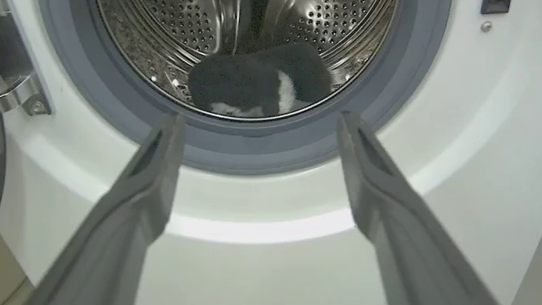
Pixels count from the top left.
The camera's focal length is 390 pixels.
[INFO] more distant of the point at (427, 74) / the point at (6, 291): The point at (6, 291)
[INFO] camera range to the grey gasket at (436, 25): 12.1 inches
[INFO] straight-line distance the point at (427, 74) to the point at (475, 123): 2.7 inches
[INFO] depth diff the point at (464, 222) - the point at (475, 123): 2.3 inches
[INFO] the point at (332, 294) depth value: 19.7 inches
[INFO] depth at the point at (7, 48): 12.6 inches
